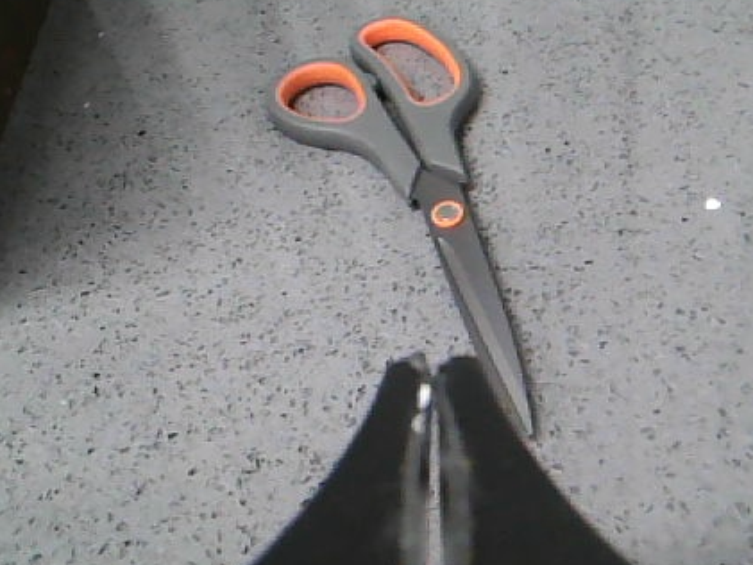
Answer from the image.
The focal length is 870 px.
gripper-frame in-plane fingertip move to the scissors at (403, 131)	0.8cm to the left and 2.6cm down
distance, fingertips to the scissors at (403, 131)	21.8cm
